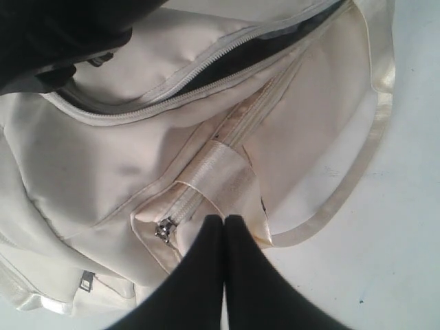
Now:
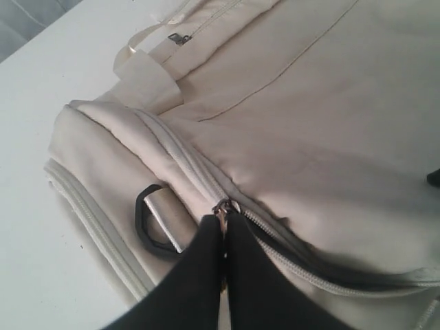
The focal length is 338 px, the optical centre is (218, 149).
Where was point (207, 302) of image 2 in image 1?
on the gripper
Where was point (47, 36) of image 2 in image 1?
out of view
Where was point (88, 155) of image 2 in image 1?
out of view
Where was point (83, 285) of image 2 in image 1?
out of view
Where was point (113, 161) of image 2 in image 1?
out of view
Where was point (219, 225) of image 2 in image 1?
on the gripper
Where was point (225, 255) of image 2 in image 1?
on the gripper
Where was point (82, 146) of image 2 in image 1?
out of view
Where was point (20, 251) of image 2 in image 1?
out of view
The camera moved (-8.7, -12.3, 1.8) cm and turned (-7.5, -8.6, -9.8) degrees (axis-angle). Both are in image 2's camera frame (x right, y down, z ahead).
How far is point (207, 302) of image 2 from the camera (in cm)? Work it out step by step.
Same point in image 1: it moves with the camera, so can't triangulate
Estimated depth: about 6.8 cm
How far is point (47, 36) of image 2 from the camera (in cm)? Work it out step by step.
Same point in image 1: out of view, so can't triangulate
Estimated depth: about 45.9 cm
